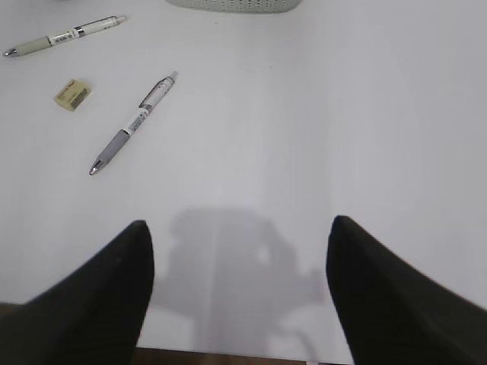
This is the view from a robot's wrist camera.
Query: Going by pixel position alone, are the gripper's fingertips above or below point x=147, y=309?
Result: Above
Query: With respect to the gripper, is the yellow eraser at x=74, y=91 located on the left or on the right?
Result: Left
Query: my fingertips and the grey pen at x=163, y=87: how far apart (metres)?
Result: 0.323 m
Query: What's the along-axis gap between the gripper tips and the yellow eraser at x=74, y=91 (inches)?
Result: 12.0 in
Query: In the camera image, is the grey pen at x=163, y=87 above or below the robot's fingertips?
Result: Above
